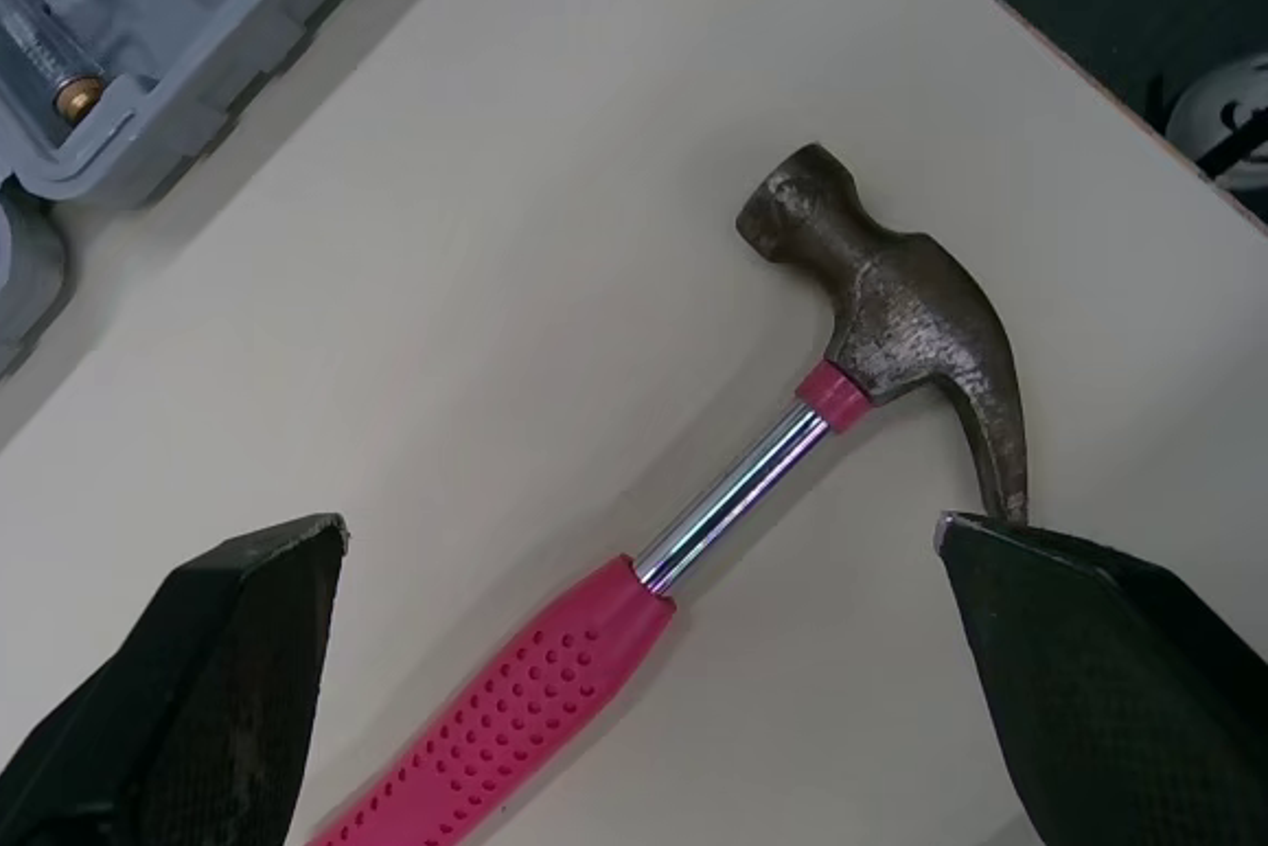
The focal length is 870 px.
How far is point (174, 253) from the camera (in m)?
0.192
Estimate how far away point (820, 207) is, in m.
0.149
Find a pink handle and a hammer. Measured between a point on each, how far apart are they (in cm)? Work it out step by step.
Pink handle: at (574, 654), depth ≈ 16.0 cm
Hammer: at (914, 323), depth ≈ 14.7 cm
Offset in the image plane ≈ 8.3 cm
Depth offset = 16.0 - 14.7 = 1.3 cm
Straight-line distance = sqrt(offset in the image plane^2 + depth offset^2) = sqrt(8.3^2 + 1.3^2) = 8.4 cm
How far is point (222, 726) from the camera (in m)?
0.066
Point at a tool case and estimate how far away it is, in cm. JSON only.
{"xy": [176, 18], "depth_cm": 18.5}
